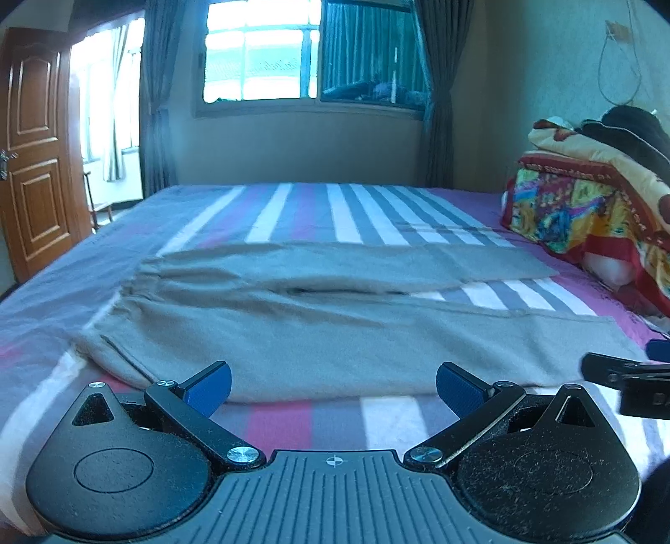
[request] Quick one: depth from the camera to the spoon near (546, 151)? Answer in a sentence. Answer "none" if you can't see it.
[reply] none
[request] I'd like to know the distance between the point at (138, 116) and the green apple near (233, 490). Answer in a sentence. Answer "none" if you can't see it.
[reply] none
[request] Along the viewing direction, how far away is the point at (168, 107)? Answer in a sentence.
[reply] The camera is 1511 mm from the point at (168, 107).
